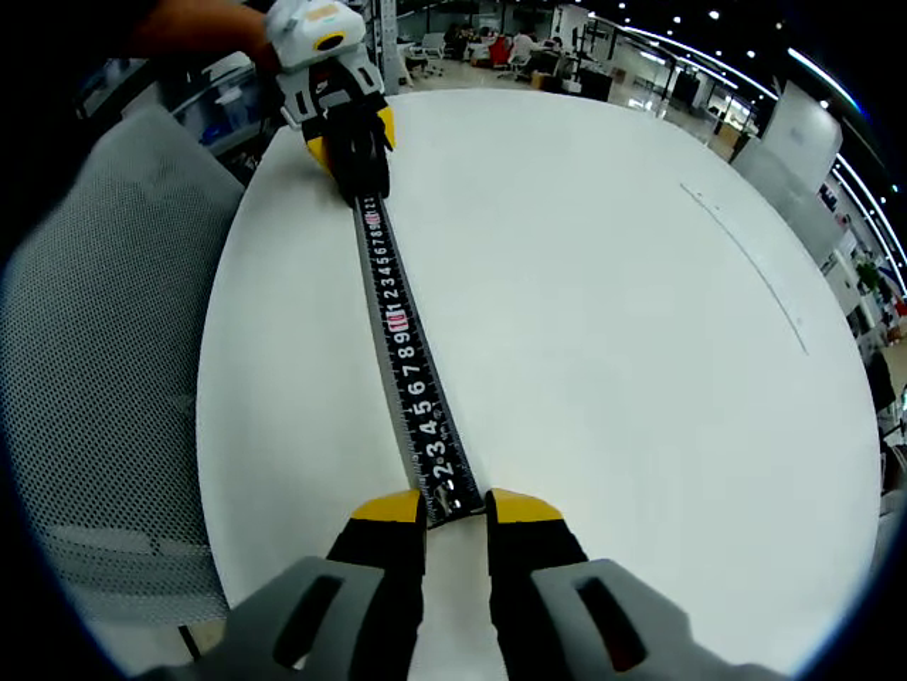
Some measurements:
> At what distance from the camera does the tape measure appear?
about 130 mm
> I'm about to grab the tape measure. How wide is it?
about 27 mm
